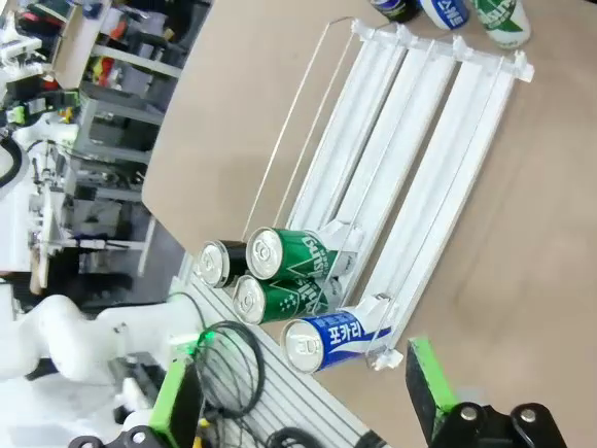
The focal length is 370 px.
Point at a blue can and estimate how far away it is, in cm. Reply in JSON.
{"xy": [316, 342], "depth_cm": 32.8}
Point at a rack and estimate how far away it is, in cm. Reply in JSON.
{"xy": [398, 81], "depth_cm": 42.5}
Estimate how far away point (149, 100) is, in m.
2.691
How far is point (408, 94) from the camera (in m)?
0.419
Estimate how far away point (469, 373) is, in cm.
37.6
